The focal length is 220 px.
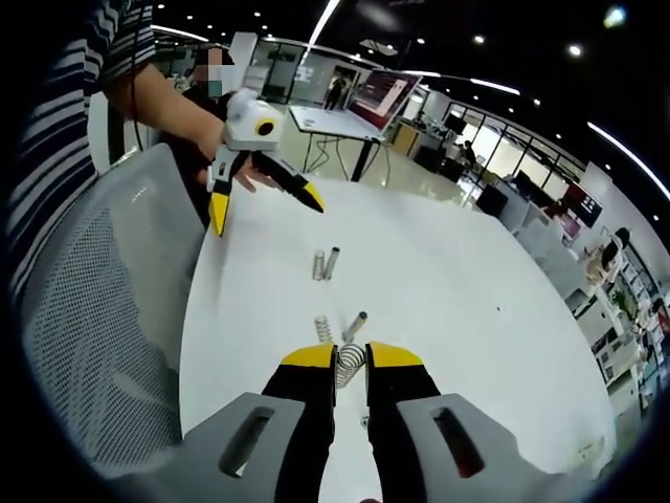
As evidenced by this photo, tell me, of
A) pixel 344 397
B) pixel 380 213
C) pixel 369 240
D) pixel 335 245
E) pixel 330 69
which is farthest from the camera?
pixel 330 69

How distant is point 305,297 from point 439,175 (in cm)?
513.9

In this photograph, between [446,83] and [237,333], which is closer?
[237,333]

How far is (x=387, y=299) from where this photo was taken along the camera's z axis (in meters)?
0.347

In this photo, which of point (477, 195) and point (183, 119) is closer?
point (183, 119)

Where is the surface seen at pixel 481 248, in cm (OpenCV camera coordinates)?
(44.2, 0.2, 62.3)

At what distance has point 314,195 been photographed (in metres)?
0.322

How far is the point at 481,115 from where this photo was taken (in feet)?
14.215

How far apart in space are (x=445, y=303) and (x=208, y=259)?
1.361 ft

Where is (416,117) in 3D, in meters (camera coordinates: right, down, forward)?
(1.773, -3.235, 4.625)

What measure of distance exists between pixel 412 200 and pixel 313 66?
5331 millimetres

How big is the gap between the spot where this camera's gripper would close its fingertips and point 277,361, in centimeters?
14.2

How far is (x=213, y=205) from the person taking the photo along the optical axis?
211mm

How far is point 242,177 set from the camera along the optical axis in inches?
12.86

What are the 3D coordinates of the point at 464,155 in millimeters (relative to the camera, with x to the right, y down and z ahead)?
(2920, -2262, 4516)

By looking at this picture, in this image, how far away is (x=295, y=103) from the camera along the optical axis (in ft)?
14.512

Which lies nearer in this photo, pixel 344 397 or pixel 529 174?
pixel 344 397

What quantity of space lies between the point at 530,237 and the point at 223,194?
128.8cm

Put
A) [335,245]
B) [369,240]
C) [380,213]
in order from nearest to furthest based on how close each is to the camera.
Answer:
[335,245] < [369,240] < [380,213]

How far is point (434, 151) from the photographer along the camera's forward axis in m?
4.316

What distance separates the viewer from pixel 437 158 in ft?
14.407

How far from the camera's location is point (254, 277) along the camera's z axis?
30.1 centimetres

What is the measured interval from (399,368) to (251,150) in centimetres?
29.7

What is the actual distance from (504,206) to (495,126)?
7.924 ft

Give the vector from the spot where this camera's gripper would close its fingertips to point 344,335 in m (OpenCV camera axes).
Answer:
(-0.004, 0.049, 0.142)

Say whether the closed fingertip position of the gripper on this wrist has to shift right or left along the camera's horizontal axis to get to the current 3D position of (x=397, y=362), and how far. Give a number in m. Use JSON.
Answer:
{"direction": "right", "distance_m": 0.018}

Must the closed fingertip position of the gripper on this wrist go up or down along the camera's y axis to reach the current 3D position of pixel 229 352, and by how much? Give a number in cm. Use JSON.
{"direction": "down", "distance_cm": 5.7}
